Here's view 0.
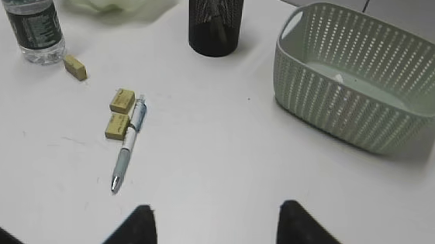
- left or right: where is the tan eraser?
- left
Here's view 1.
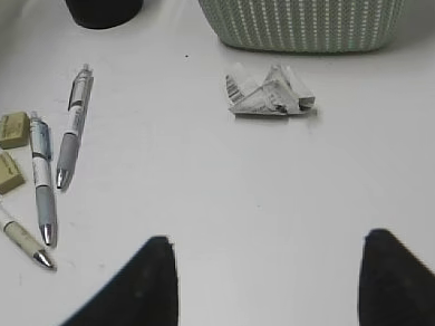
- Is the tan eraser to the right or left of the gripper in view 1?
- left
